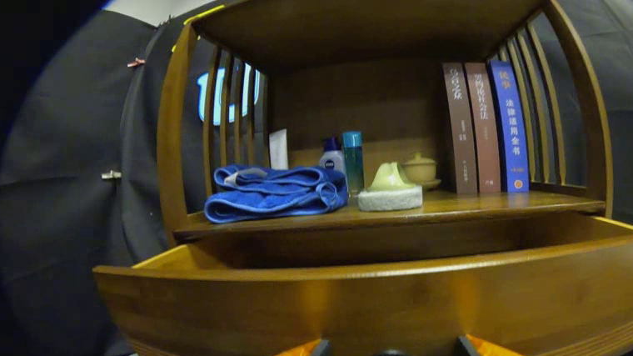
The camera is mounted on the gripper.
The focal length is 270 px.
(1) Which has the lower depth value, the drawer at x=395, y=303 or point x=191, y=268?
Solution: The drawer at x=395, y=303
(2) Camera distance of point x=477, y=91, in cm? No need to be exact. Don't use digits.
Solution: Thirty-nine centimetres
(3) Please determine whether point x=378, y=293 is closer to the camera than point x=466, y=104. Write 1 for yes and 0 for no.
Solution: 1
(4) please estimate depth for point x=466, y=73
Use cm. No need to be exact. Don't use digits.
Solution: Forty centimetres
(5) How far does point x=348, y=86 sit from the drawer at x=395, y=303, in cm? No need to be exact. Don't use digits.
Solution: Fifty-nine centimetres
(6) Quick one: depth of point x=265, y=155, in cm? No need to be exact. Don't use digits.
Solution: Sixty centimetres
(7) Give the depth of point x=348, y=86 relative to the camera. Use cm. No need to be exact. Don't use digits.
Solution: Sixty-one centimetres
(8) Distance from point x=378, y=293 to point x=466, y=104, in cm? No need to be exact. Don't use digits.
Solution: Forty-one centimetres
